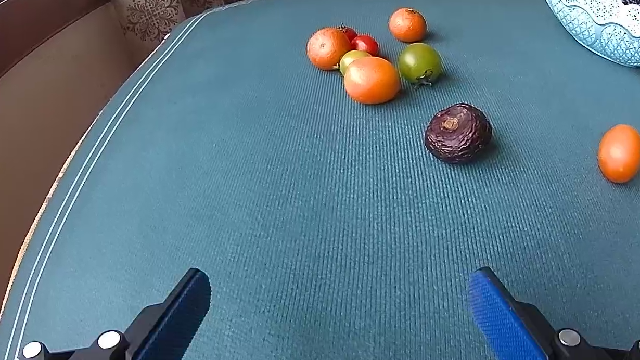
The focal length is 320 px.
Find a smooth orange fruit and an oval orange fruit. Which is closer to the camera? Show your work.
Smooth orange fruit: at (371, 79), depth ≈ 21.9 cm
Oval orange fruit: at (328, 46), depth ≈ 25.9 cm
Depths: 21.9 < 25.9
Answer: smooth orange fruit
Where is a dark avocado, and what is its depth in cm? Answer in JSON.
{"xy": [458, 132], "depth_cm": 17.6}
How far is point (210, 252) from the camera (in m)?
0.170
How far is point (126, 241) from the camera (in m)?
0.182
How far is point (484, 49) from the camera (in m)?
0.284
